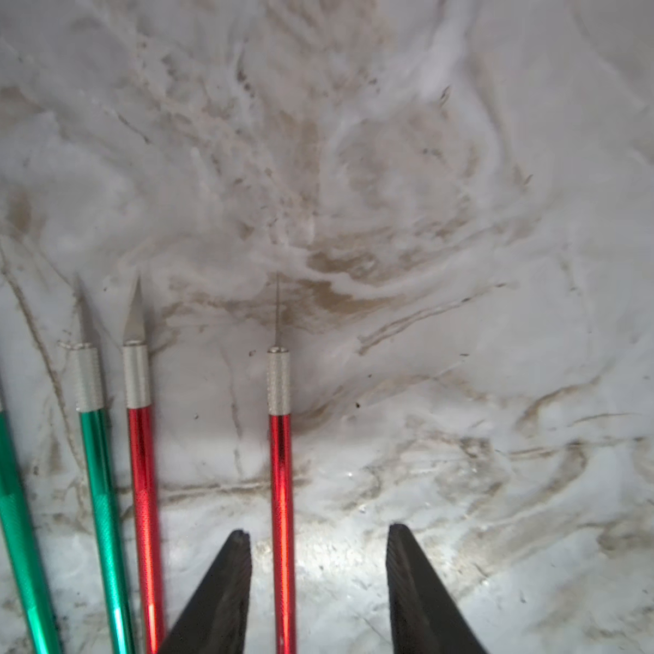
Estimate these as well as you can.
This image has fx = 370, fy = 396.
Q1. Cropping steadily from the left border, which object starts losing pixels first: the outer green knife seen at column 1, row 481 or the red knife seen at column 282, row 453?
A1. the outer green knife

Q2. Moving from the red knife seen at column 282, row 453 to the outer green knife seen at column 1, row 481, does the horizontal pixel coordinate increase?
A2. no

